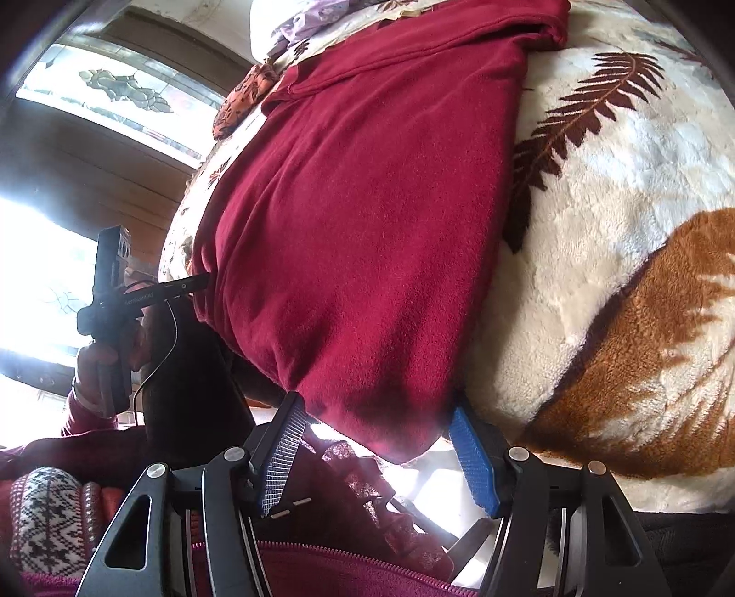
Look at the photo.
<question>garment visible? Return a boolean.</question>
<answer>True</answer>
